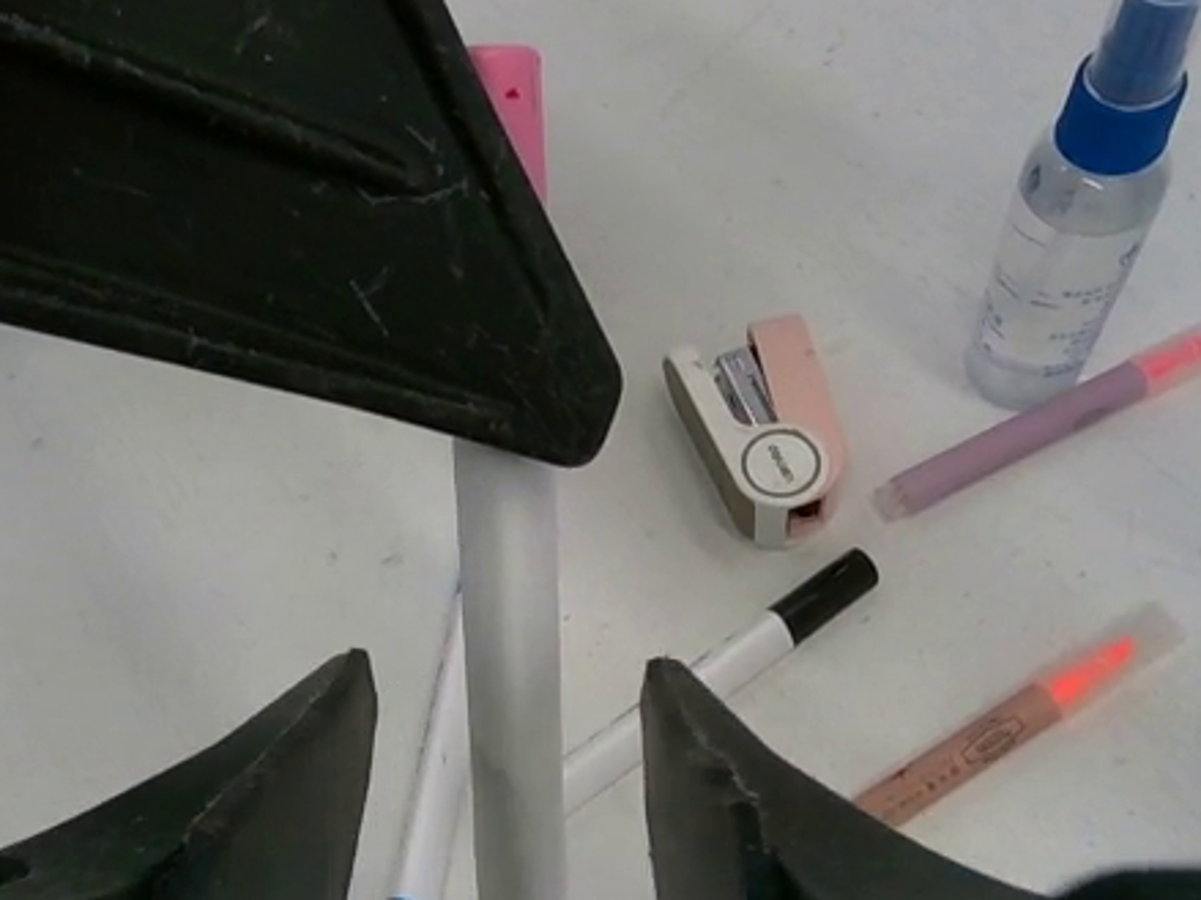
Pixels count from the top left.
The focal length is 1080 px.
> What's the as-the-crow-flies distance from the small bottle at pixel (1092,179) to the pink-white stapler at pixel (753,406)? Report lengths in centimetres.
10.1 centimetres
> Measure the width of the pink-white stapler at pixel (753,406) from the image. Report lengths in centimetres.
3.9 centimetres
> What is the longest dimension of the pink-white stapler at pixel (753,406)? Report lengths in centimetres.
5.8 centimetres
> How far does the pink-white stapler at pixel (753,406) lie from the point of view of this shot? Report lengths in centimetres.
30.2 centimetres
